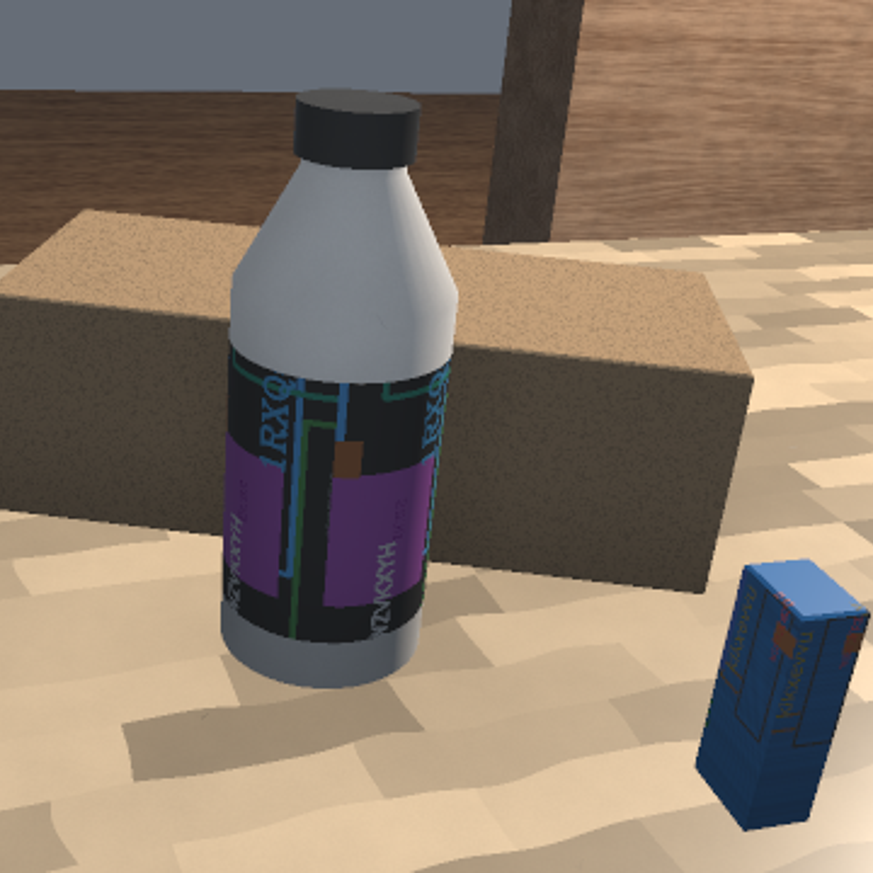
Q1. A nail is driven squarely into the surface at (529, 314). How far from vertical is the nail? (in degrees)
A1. Approx. 0°.

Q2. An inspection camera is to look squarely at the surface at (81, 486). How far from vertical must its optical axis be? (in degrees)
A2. Approx. 90°.

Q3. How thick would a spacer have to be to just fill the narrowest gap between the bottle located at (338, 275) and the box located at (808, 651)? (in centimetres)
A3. Approx. 8 cm.

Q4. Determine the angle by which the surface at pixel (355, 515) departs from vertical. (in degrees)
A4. Approx. 0°.

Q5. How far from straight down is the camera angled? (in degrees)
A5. Approx. 65°.

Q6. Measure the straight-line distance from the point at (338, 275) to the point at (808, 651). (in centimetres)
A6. Approx. 14 cm.

